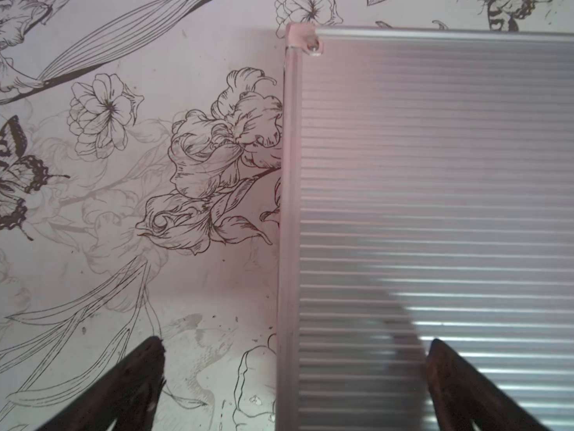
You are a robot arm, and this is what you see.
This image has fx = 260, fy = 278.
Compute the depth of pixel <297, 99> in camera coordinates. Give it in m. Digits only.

0.125

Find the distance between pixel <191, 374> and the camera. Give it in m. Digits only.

0.171

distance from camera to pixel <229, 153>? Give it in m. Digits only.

0.191

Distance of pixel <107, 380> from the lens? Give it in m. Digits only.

0.074

